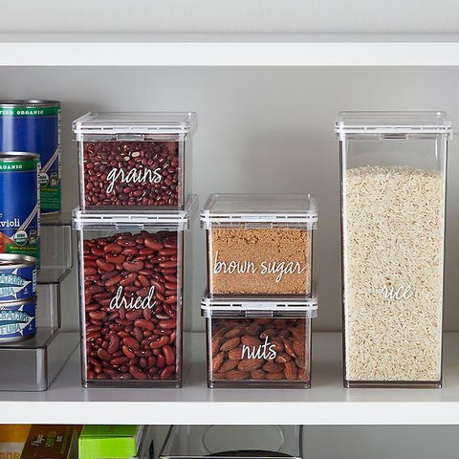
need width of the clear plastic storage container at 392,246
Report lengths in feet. roughly 0.3 feet
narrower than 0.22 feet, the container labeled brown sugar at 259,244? no
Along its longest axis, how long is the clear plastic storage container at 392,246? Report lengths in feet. roughly 0.9 feet
